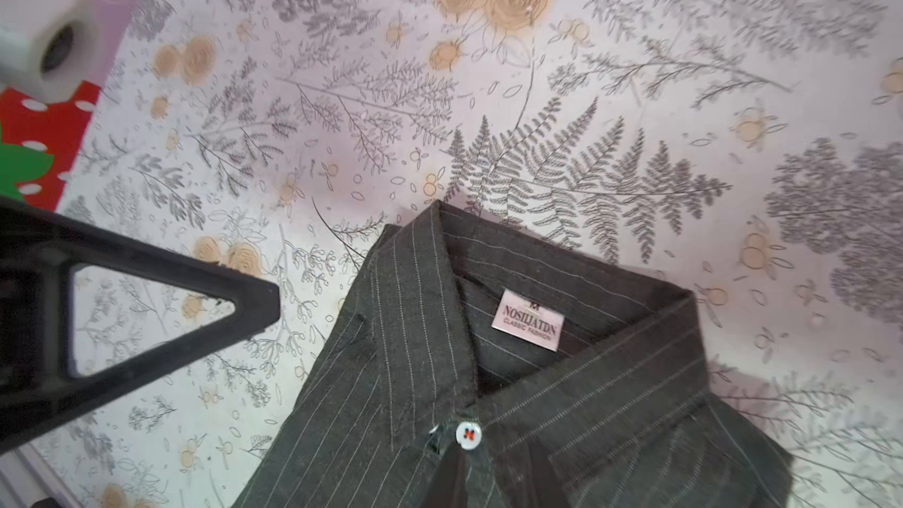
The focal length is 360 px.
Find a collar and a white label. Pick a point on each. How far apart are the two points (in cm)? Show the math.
Collar: pixel (589, 397), depth ≈ 15.7 cm
White label: pixel (522, 318), depth ≈ 17.7 cm
Offset in the image plane ≈ 4.1 cm
Depth offset = 17.7 − 15.7 = 2.0 cm
Total distance = √(offset in the image plane² + depth offset²) = √(4.1² + 2.0²) = 4.6 cm
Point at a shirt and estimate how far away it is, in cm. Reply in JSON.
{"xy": [674, 478], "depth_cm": 14.9}
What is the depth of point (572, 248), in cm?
20.1
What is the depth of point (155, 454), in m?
0.277
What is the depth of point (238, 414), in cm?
25.8
